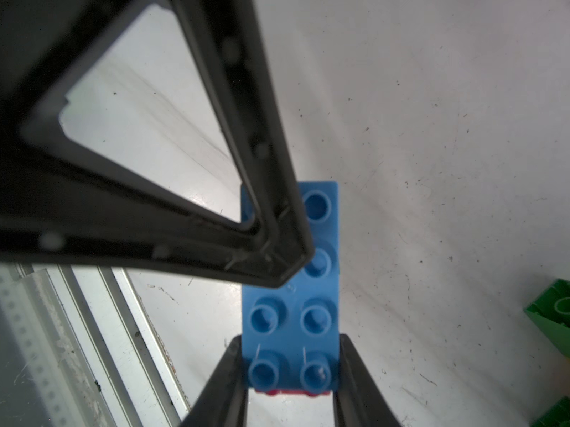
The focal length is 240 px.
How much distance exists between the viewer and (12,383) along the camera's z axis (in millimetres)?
195

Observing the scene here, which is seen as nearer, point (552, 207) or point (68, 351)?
point (552, 207)

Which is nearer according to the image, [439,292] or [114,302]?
[439,292]

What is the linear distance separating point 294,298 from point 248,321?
0.052 feet

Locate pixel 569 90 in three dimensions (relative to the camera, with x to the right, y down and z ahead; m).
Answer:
(0.197, -0.079, 0.161)

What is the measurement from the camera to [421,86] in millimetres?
169

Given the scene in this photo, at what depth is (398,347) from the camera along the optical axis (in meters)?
0.168

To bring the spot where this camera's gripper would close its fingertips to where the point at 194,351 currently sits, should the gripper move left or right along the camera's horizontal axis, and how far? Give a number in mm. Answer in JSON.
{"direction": "left", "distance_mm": 71}

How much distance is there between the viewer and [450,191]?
0.167 meters

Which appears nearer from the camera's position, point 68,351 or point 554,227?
point 554,227

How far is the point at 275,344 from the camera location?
0.077 meters

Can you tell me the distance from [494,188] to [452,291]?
0.243 feet

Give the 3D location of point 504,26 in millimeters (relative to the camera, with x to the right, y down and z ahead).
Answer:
(155, -123, 165)

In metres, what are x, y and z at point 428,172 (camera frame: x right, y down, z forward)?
(0.102, -0.028, 0.168)

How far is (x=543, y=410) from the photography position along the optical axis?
0.525 feet

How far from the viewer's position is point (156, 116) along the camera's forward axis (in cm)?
18.7

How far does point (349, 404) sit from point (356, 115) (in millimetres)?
162

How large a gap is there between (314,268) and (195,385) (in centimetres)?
16.9

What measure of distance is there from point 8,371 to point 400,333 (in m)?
0.307

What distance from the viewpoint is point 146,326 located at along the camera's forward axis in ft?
0.617

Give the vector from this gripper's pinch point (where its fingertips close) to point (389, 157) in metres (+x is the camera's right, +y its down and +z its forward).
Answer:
(0.072, -0.088, 0.075)

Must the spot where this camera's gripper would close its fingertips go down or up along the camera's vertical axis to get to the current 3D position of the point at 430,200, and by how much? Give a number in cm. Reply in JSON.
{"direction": "up", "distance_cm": 5.9}

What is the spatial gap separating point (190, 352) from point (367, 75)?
233 mm

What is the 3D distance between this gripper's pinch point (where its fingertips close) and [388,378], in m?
0.118

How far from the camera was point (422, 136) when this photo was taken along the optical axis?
169 mm
